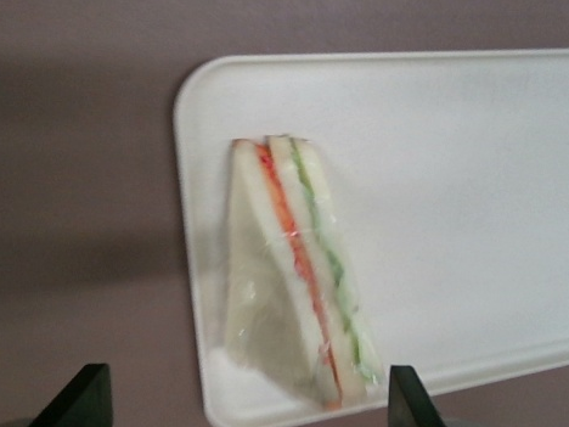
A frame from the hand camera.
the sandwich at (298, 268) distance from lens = 10.1 inches
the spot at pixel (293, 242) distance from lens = 10.2 inches
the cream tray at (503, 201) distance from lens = 13.4 inches
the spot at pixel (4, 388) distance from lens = 11.6 inches
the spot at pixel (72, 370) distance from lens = 11.9 inches
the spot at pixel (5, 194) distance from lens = 10.1 inches
